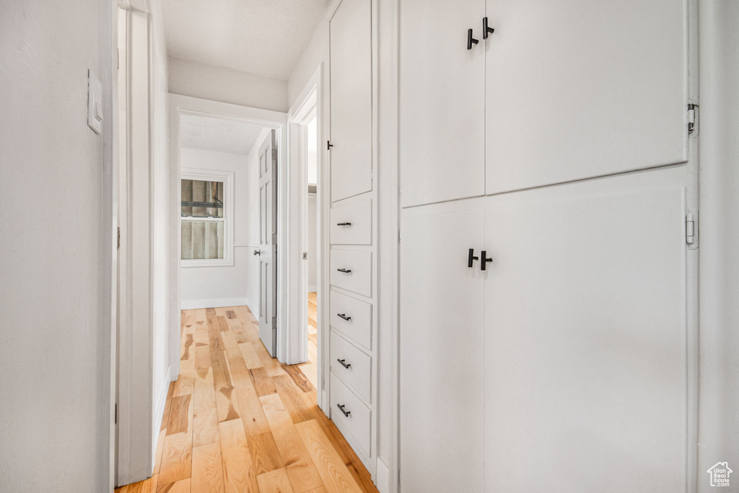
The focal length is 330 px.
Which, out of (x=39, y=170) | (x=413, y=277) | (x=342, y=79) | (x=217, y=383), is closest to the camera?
(x=39, y=170)

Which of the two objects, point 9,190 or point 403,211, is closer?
point 9,190

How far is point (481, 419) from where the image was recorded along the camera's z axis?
3.03ft

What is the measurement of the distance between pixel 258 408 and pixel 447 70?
208cm

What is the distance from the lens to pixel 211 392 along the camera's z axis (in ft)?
7.44

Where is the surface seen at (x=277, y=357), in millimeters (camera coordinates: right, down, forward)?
(-807, 975, 2896)

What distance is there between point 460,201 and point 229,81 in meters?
2.53

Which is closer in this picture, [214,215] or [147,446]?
[147,446]

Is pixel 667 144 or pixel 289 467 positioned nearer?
pixel 667 144

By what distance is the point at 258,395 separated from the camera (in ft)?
7.27

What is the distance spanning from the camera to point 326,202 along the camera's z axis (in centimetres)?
200

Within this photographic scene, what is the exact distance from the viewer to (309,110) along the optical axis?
8.36ft

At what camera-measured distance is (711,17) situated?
0.50 metres

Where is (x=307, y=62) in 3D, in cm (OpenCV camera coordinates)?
(-45, -133, 239)

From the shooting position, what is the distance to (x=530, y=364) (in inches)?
31.0

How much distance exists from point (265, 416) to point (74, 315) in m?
1.64

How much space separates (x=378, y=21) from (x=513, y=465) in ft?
5.43

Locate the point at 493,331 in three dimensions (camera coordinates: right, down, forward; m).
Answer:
(0.33, 0.23, 0.89)

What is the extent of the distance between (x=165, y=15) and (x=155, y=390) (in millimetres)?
2241

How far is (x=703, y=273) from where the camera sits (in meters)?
0.51

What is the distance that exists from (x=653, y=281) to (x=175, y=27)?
282 centimetres

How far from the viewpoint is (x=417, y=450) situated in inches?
47.3

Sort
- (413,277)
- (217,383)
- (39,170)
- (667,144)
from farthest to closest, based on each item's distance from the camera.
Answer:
(217,383) > (413,277) > (667,144) > (39,170)
